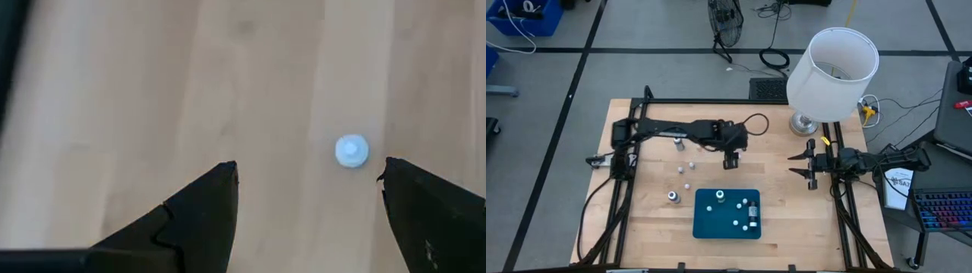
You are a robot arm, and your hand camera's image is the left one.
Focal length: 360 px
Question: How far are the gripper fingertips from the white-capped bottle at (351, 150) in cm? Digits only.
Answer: 9

